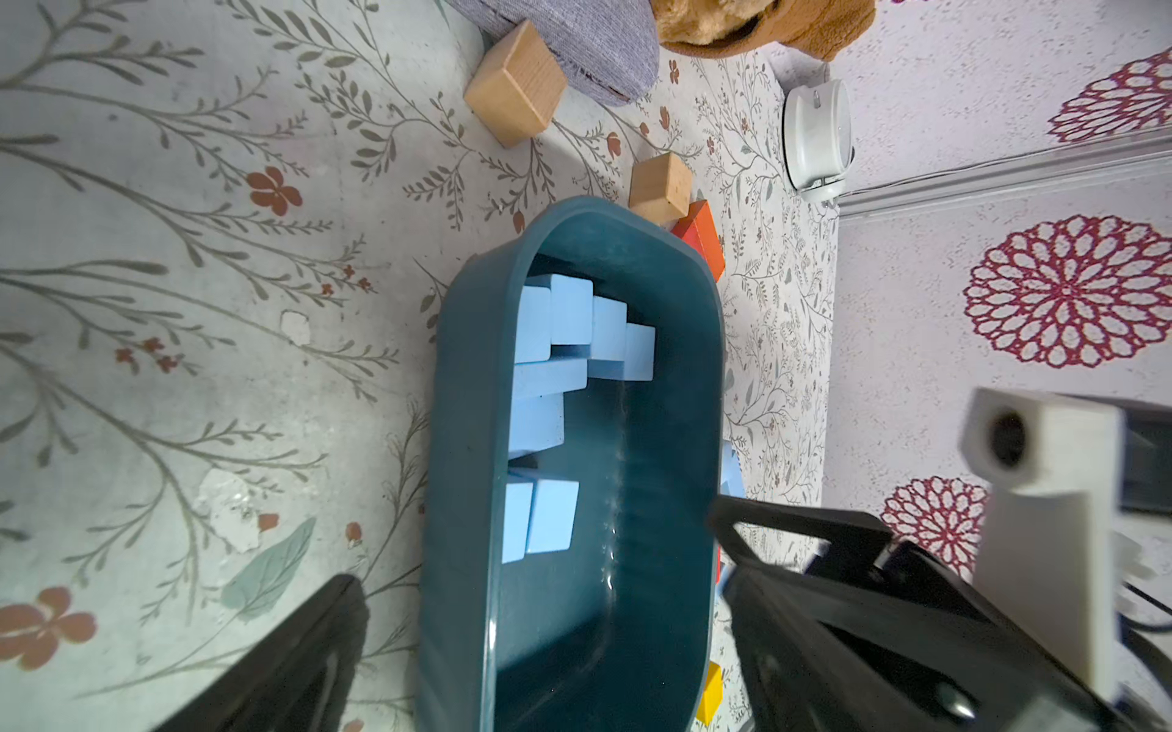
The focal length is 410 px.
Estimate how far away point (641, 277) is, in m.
0.217
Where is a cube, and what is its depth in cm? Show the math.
Pixel: (519, 82)
Edges: (481, 120), (554, 57)
Apparent size = sqrt((554 - 481)**2 + (120 - 57)**2) = 96 px
True size ~ 4.1 cm
Distance = focal length * true size / apparent size = 410 * 4.1 / 96 = 17.5 cm
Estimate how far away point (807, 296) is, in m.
0.583
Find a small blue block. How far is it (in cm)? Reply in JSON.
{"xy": [535, 296], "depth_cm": 16.7}
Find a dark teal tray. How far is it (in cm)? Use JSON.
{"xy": [563, 642], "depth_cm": 22.7}
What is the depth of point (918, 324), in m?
0.708
